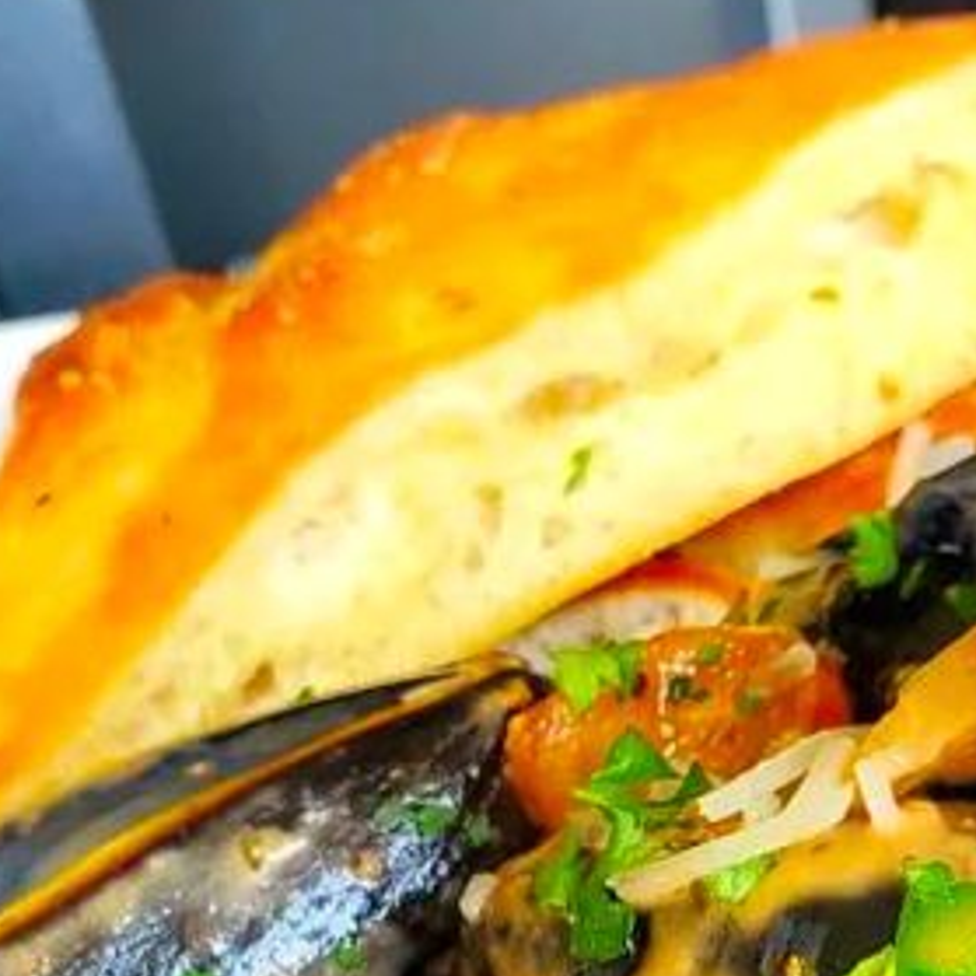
Say the depth of the grated cheese at (757, 834). Answer in inches. A rough figure will do. Leave out the unit.
8
